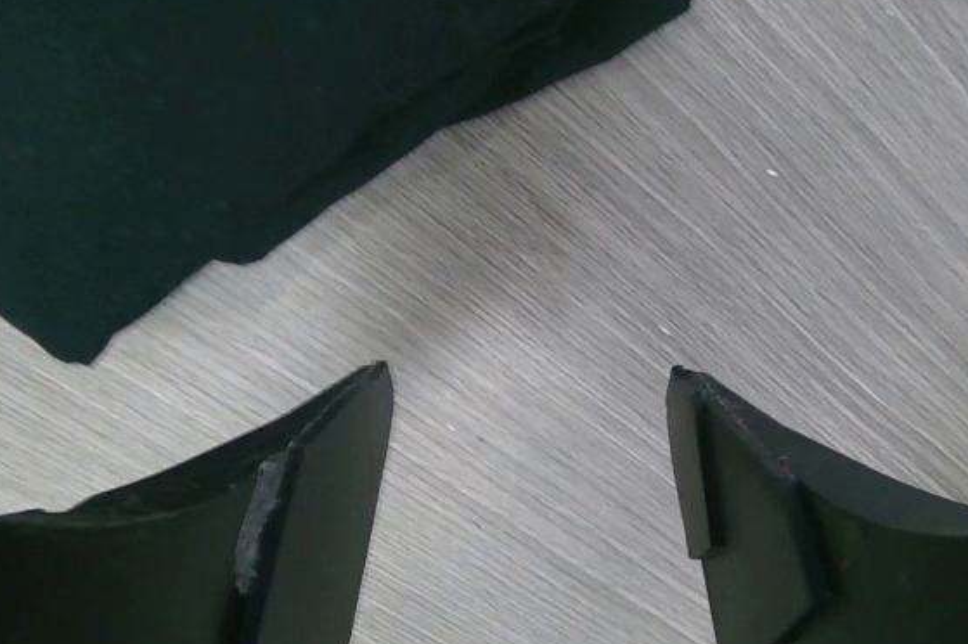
my fingertips and the black t-shirt at [213, 64], less than 0.07m apart? Yes or no?
=> No
